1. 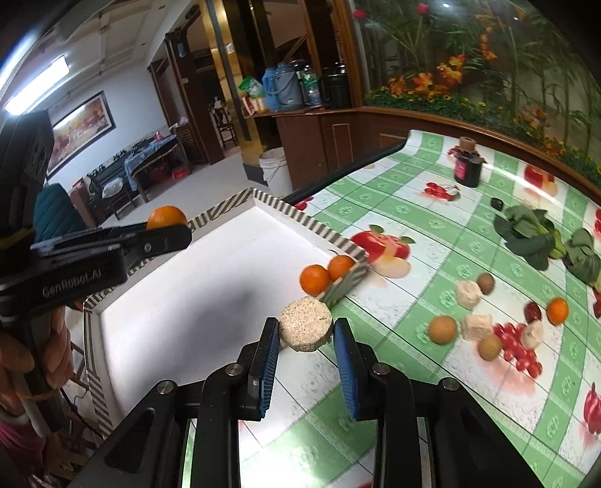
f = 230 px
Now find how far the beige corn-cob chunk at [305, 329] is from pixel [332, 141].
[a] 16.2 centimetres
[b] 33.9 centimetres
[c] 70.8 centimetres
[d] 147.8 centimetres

d

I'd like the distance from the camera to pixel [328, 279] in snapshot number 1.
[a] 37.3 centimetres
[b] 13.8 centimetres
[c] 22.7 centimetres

c

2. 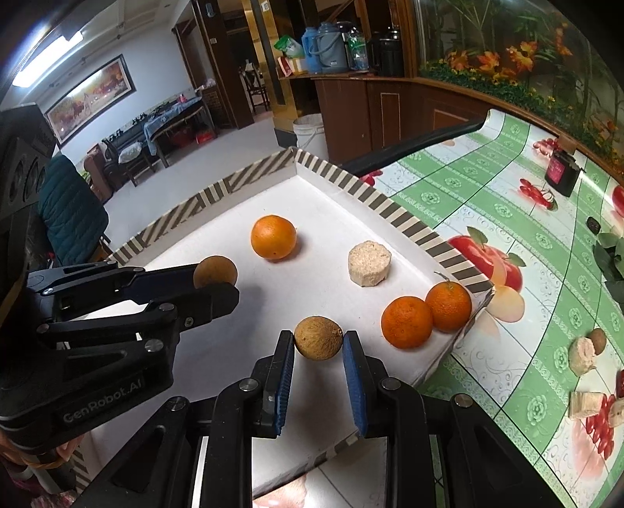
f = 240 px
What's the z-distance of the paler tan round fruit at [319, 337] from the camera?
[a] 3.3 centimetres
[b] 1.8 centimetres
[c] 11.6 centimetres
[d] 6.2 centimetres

c

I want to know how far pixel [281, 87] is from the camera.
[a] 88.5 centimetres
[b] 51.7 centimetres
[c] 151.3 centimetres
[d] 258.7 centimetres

c

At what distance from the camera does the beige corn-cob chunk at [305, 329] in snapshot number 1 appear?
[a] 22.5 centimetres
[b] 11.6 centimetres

b

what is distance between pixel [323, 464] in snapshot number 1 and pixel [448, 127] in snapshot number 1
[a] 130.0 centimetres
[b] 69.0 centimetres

a

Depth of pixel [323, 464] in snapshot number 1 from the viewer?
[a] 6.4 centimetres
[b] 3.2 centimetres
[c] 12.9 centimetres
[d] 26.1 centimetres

c

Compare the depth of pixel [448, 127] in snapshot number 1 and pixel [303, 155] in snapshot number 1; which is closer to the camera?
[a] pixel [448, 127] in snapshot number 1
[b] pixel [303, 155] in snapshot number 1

a

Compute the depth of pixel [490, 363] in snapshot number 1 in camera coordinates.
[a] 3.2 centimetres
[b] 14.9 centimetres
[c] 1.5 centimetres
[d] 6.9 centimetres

b

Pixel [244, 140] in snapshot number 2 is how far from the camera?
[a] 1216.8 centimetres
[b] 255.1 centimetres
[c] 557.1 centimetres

b

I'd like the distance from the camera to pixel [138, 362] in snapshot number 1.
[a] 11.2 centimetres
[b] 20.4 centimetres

b

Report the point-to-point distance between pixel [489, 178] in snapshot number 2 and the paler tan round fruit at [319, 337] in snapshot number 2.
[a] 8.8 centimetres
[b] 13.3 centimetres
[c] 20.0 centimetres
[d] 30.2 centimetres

d

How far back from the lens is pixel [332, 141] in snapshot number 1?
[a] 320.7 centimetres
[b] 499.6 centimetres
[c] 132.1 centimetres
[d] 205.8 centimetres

c

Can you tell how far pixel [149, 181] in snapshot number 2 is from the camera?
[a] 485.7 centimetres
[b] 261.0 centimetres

b

